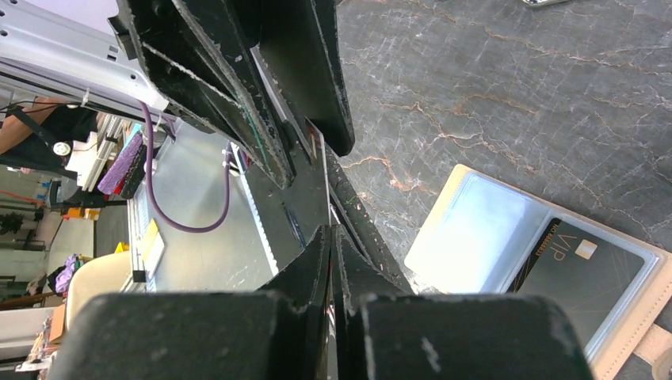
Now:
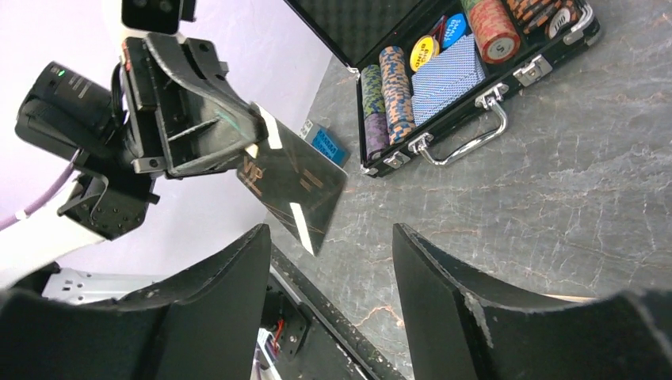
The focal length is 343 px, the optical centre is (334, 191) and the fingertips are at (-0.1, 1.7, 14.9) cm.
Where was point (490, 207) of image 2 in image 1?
[570, 88]
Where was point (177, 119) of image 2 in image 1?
out of view
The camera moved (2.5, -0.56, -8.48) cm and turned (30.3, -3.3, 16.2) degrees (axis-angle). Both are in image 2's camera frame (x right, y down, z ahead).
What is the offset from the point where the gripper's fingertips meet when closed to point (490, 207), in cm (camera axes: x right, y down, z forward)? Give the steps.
Same point in image 1: (570, 88)
Lens distortion: small
Corrected for the turn = (570, 88) rotated by (-30.3, 3.3, -16.2) degrees = (572, 207)
Disparity in x = 572 - 490 = 82 px
Pixels from centre = 572 - 334 = 238 px
Depth = (focal length · move right - pixels from centre · move ahead) / disparity = (343 · 2.5 - 238 · (-8.48)) / 82 = (857.5 - (-2018.24)) / 82 = 2875.74 / 82 = 35.1 cm
Right of the camera = (x - centre x) · depth / focal length = (490 - 334) · 35.1 / 343 = 16.0 cm
Down from the camera = (y - centre y) · depth / focal length = (207 - 191) · 35.1 / 343 = 1.6 cm
Offset = (right, down, depth) - fingertips = (16.0, 1.6, 35.1) - (-0.1, 1.7, 14.9) = (16.1, -0.1, 20.2) cm
Between the fingers? no
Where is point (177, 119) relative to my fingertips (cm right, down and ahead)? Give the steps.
Same point in image 1: out of view, so can't triangulate
Estimated depth ≈ 23.7 cm
Right of the camera = (x - centre x) · depth / focal length = (177 - 334) · 23.7 / 343 = -10.8 cm
Down from the camera = (y - centre y) · depth / focal length = (119 - 191) · 23.7 / 343 = -5.0 cm
Offset = (right, down, depth) - fingertips = (-10.8, -5.0, 23.7) - (-0.1, 1.7, 14.9) = (-10.7, -6.7, 8.8) cm
Between the fingers? no
